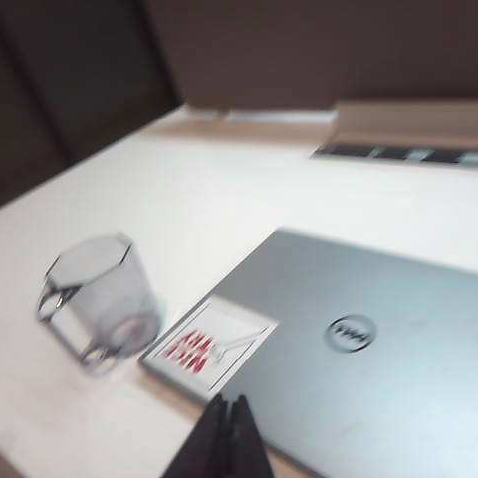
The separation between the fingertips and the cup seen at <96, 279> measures 331 mm.
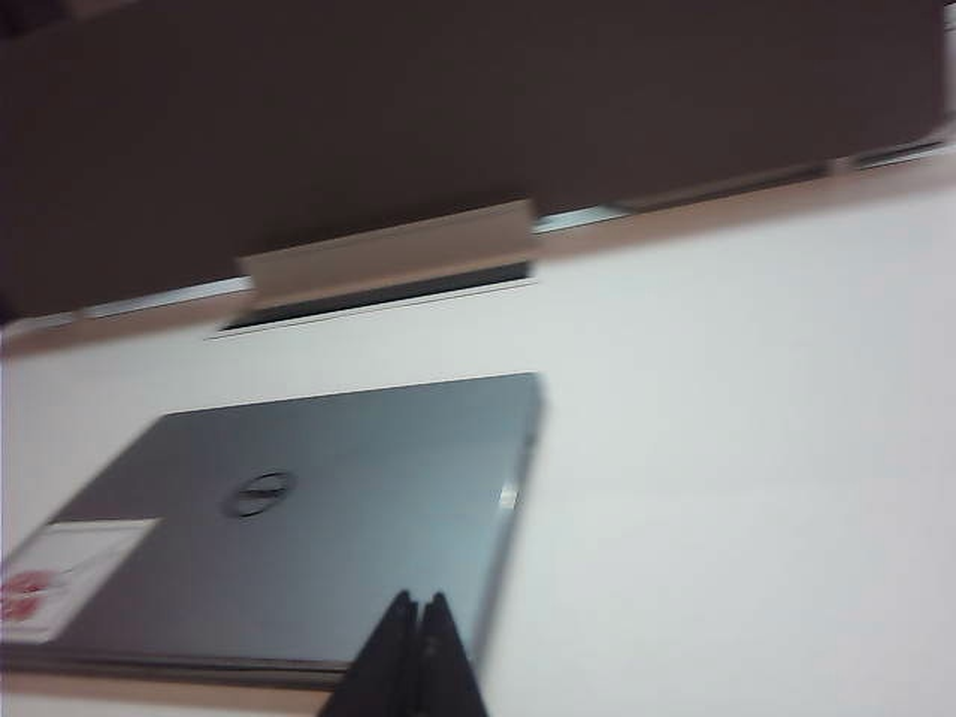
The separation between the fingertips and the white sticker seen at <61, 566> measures 402 mm.
